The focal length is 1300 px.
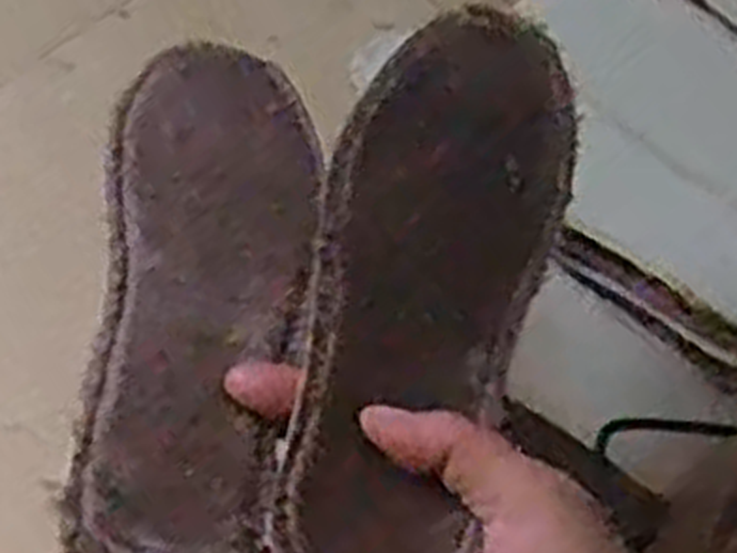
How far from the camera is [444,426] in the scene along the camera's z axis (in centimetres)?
38.5

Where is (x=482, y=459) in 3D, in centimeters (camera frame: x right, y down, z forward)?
(3.2, 5.2, 37.5)

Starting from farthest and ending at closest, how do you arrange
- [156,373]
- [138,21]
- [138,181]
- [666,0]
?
1. [138,21]
2. [666,0]
3. [138,181]
4. [156,373]

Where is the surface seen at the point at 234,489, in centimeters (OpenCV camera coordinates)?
(-4.0, 6.4, 39.0)

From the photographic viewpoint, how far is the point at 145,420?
0.394 meters

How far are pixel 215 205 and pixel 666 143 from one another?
287 mm

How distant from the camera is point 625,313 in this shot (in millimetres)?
621

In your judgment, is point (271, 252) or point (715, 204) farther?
point (715, 204)

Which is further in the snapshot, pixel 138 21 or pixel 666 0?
pixel 138 21

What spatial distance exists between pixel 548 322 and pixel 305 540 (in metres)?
0.253

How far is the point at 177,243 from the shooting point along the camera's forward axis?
43.4 centimetres

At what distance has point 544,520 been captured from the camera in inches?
14.39

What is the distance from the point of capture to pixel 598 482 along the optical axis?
56.3cm

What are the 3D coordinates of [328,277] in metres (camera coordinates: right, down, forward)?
(-0.013, 0.000, 0.430)

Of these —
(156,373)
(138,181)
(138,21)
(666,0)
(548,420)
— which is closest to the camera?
(156,373)

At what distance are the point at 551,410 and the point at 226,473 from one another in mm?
240

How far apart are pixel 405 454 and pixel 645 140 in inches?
12.55

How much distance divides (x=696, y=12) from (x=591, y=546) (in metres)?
0.403

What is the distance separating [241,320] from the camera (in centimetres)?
42.1

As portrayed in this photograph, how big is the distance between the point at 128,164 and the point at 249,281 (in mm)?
67

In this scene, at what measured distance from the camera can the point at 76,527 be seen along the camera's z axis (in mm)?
366

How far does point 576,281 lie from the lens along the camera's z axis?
2.060 feet

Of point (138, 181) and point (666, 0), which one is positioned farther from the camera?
point (666, 0)
